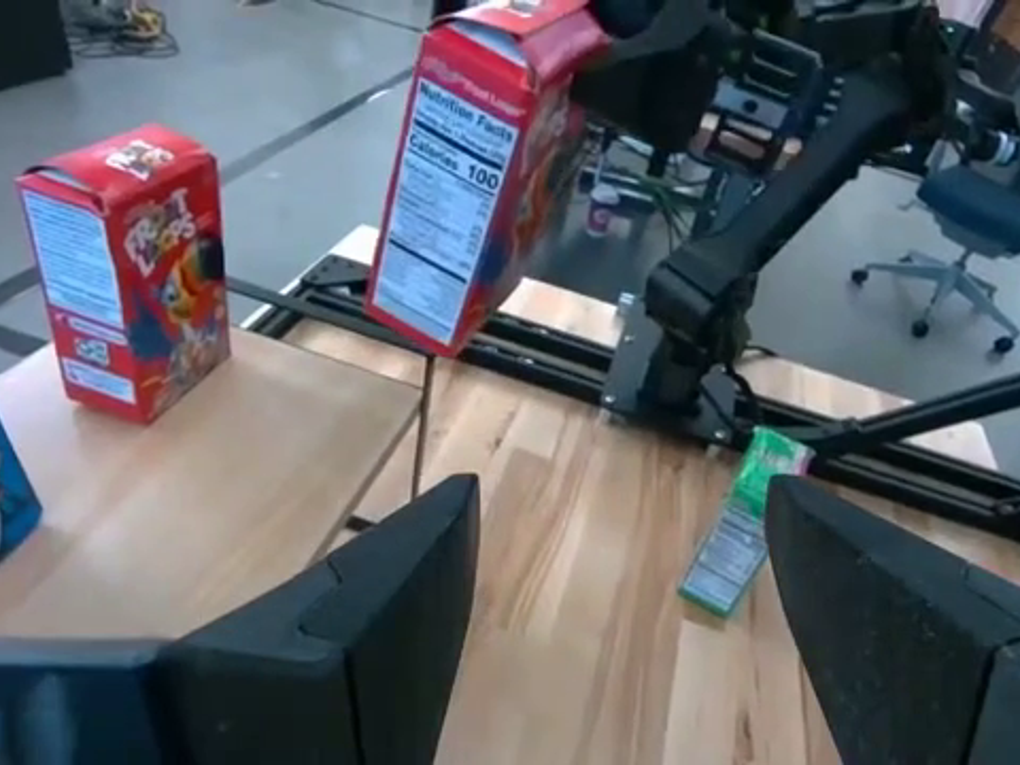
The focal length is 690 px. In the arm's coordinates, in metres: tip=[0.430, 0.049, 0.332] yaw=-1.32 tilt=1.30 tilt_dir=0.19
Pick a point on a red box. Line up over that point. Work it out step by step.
Red box: at (491, 137)
Spot straight below the gripper: below the picture
Error right in the picture ≈ -0.037 m
Error up in the picture ≈ 0.148 m
Picture right, in the arm's axes = (cos(yaw), sin(yaw)) = (cos(-1.32), sin(-1.32)) = (0.248, -0.969)
Picture up, in the arm's axes = (-sin(yaw), cos(yaw)) = (0.969, 0.248)
Move = error right × picture right + error up × picture up = -0.037 × (0.248, -0.969) + 0.148 × (0.969, 0.248) = (0.134, 0.073) m
Target = tip + move = (0.430, 0.049) + (0.134, 0.073) = (0.564, 0.122) m
Length of the move = √(0.134² + 0.073²) = 0.153 m
Lined up already (within 0.02 m)? 0.153 ≥ 0.02, so no
